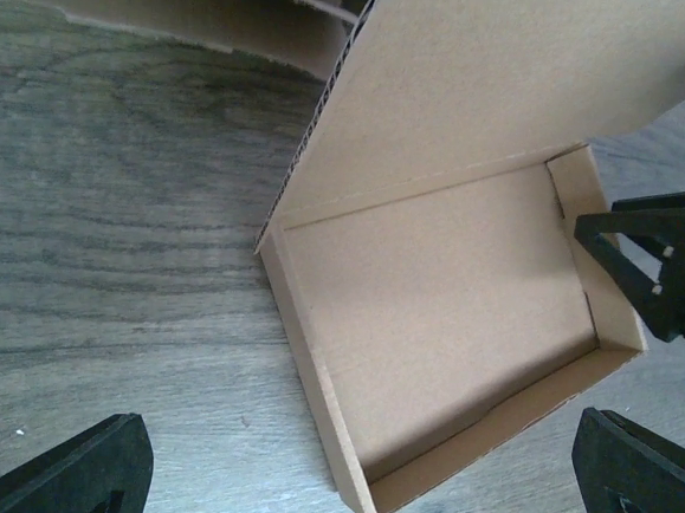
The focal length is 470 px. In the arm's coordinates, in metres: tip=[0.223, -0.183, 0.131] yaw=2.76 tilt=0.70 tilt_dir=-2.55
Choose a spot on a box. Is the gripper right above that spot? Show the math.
Box: pixel (447, 313)
Going straight down, the gripper lands at: (243, 383)
Offset right in the image ≈ 0.110 m
Offset up in the image ≈ 0.031 m
Image right, in the arm's axes = (cos(yaw), sin(yaw)) = (cos(2.76), sin(2.76)) = (-0.928, 0.372)
Image up, in the arm's axes = (-sin(yaw), cos(yaw)) = (-0.372, -0.928)
Move = offset right * image right + offset up * image up = 0.110 * (-0.928, 0.372) + 0.031 * (-0.372, -0.928) = (-0.114, 0.012) m
New position = tip + move = (0.223, -0.183) + (-0.114, 0.012) = (0.109, -0.171) m
Length of the move = sqrt((-0.114)^2 + 0.012^2) = 0.115 m
Lined up (within 0.02 m)? 0.115 >= 0.02, so no
